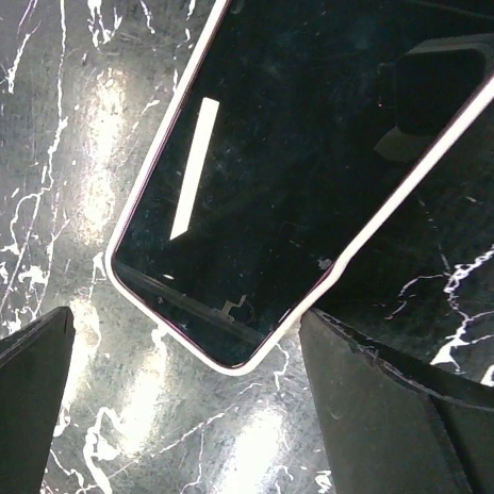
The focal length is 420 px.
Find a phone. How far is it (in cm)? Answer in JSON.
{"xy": [312, 111], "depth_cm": 11.8}
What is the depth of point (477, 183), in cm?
11.4
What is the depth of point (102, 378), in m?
0.220
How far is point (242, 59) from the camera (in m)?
0.124
